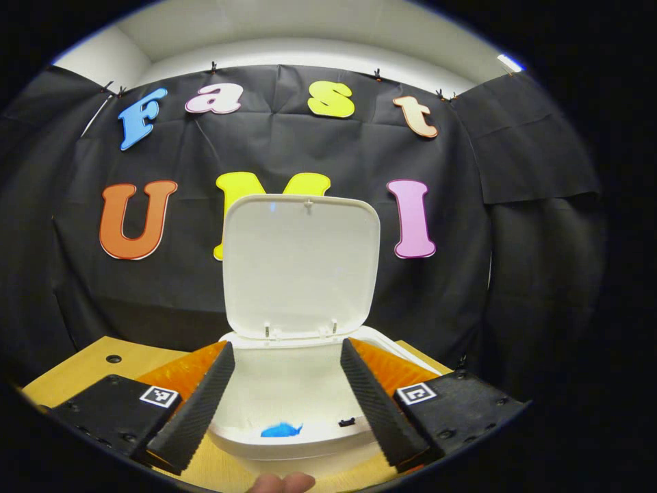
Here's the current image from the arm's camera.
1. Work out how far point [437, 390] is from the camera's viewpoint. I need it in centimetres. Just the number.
6.5
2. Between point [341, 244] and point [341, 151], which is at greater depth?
point [341, 151]
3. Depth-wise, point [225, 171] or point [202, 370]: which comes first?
point [202, 370]
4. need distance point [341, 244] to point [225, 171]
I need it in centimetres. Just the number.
49.9
